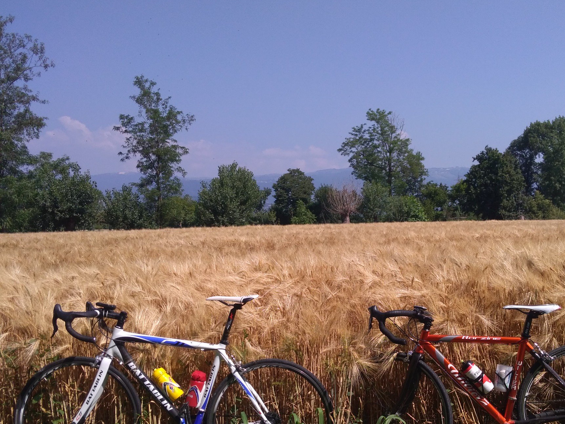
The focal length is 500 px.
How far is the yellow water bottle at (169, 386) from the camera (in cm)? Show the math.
Edge pixels: (155, 368), (179, 397)
True size ≈ 25.1 cm
Apparent size = √((179 - 155)² + (397 - 368)²) = 38 px
Distance = focal length · true size / apparent size = 500 · 25.1 / 38 = 330.3 cm
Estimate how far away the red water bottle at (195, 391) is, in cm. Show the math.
Edge pixels: (200, 370), (191, 407)
True size ≈ 24.9 cm
Apparent size = √((200 - 191)² + (407 - 370)²) = 38 px
Distance = focal length · true size / apparent size = 500 · 24.9 / 38 = 327.6 cm
